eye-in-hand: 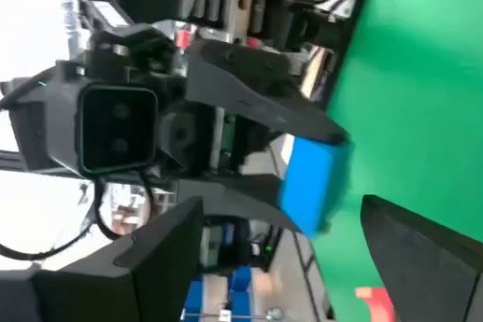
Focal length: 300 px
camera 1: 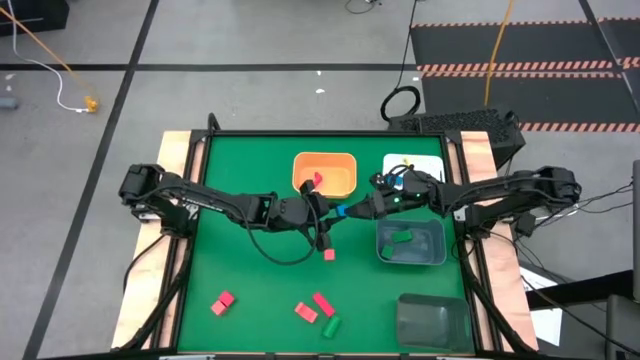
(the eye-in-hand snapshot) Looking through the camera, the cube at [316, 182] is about 10 cm away.
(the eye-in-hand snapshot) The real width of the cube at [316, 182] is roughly 2 cm.
